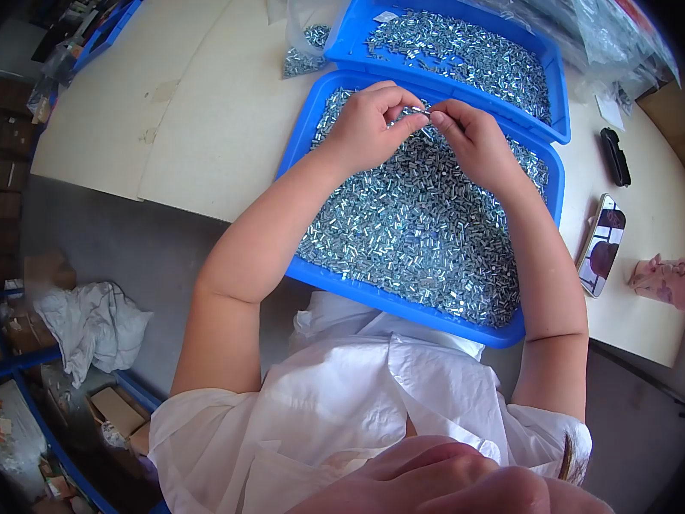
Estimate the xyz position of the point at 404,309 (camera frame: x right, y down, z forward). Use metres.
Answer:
(0.078, 0.065, 0.320)

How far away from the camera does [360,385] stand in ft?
0.777

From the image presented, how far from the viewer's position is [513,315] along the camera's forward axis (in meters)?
0.301

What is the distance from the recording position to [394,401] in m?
0.206

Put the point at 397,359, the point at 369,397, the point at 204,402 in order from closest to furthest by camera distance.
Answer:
the point at 204,402
the point at 369,397
the point at 397,359

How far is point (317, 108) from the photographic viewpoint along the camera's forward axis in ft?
1.068

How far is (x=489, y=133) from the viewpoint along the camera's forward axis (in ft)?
0.662

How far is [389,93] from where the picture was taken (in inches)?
8.37

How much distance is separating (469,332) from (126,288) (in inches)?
76.01

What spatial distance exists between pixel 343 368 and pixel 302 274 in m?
0.137

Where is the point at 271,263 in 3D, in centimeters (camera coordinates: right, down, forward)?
(-7.6, 0.7, 27.7)

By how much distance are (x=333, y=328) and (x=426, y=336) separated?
0.165m

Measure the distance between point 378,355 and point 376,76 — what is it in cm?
36.7

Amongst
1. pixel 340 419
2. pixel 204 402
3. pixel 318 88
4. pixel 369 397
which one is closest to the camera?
pixel 204 402

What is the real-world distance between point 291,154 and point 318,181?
0.094 meters

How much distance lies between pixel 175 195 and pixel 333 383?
39.6 centimetres

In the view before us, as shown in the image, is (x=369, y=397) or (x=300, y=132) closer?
(x=369, y=397)

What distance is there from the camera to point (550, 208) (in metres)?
0.279

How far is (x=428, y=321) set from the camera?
0.314m

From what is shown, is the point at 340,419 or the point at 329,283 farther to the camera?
the point at 329,283

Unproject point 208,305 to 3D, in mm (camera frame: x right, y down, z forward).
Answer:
(-145, 52, 259)

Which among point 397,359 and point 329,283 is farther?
point 329,283

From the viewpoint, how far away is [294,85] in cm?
35.7
